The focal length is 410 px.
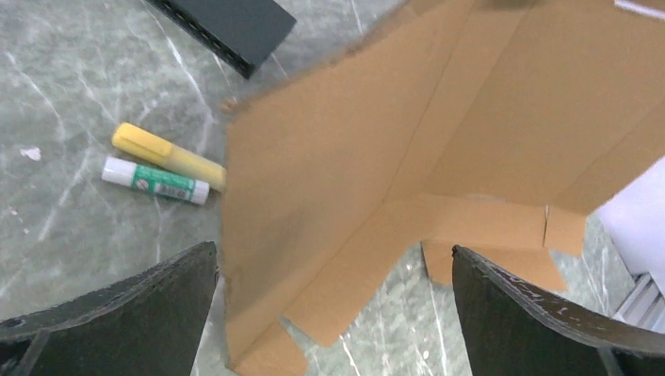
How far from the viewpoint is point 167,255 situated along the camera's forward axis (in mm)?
335

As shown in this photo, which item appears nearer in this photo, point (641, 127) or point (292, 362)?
point (292, 362)

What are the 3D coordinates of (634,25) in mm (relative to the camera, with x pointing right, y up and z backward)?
(241, 129, -317)

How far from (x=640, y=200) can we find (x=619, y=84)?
0.487 metres

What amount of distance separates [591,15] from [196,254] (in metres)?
0.342

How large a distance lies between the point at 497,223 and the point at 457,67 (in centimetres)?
25.4

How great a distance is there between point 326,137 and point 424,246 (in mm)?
298

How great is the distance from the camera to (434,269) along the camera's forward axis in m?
0.463

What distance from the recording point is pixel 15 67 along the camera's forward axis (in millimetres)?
338

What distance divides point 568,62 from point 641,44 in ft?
0.185

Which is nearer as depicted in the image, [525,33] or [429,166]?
[525,33]

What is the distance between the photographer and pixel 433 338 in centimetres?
43.3

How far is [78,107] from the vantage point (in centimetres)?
34.9

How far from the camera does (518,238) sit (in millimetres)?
511

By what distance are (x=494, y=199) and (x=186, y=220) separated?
36.9 centimetres

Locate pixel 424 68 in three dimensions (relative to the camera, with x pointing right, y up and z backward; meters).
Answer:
(0.064, 0.084, -0.285)

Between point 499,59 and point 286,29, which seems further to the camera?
point 286,29

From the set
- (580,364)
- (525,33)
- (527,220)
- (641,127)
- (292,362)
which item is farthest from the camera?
(527,220)

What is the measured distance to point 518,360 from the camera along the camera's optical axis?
0.087 m

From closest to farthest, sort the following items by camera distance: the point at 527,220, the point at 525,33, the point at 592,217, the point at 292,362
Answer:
the point at 525,33
the point at 292,362
the point at 527,220
the point at 592,217

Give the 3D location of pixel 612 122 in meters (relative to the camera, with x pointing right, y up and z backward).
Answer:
(0.283, 0.066, -0.398)

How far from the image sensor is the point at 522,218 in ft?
1.698

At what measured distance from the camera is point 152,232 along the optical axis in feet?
1.106
